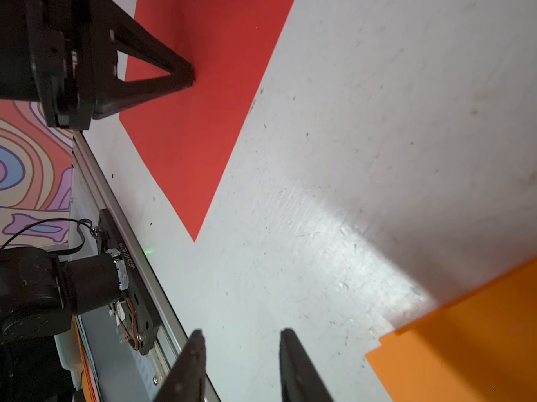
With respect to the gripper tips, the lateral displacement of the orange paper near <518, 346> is 4in to the right.
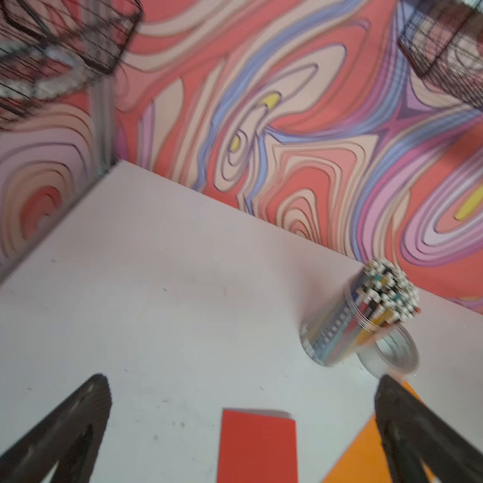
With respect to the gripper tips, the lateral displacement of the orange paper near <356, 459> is 7in to the right.
